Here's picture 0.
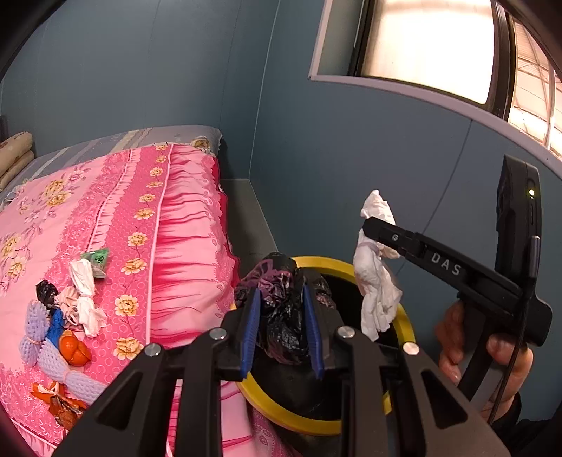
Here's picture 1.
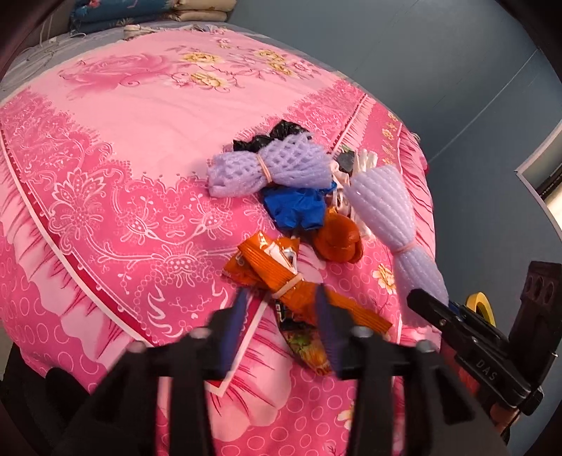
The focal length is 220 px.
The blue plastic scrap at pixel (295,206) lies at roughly 21 centimeters from the camera.
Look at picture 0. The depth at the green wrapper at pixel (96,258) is 32 centimeters.
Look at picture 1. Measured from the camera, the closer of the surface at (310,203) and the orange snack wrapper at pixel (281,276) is the orange snack wrapper at pixel (281,276).
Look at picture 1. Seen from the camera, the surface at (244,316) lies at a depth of 10 centimeters.
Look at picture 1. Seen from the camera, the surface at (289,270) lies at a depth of 16 centimeters.
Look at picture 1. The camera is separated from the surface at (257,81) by 42 centimeters.
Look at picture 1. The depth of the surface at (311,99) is 47 centimeters.
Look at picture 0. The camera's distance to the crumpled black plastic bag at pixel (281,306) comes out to 12 centimeters.
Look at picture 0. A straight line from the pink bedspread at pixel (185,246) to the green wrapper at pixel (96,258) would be 21 centimeters long.
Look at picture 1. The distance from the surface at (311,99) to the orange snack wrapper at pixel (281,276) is 50 centimeters.
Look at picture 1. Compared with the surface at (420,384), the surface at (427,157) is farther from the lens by 130 centimeters.
